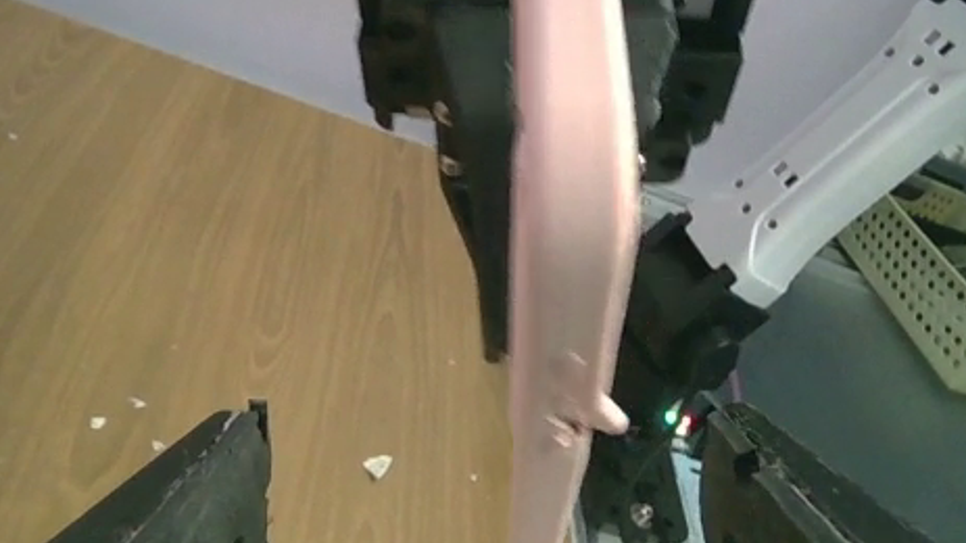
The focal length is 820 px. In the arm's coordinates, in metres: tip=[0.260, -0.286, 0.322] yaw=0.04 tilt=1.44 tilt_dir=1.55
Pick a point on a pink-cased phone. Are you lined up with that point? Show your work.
Pink-cased phone: at (574, 149)
Going straight down, the gripper lands: below the image
Offset right in the image ≈ -0.004 m
Offset up in the image ≈ 0.015 m
Image right, in the arm's axes = (cos(yaw), sin(yaw)) = (cos(0.04), sin(0.04)) = (0.999, 0.040)
Image up, in the arm's axes = (-sin(yaw), cos(yaw)) = (-0.040, 0.999)
Move = offset right · image right + offset up · image up = -0.004 · (0.999, 0.040) + 0.015 · (-0.040, 0.999) = (-0.005, 0.015) m
Target = tip + move = (0.260, -0.286) + (-0.005, 0.015) = (0.255, -0.271) m
Distance to move = √((-0.005)² + 0.015²) = 0.016 m
Lined up (within 0.02 m)? 0.016 < 0.02, so yes
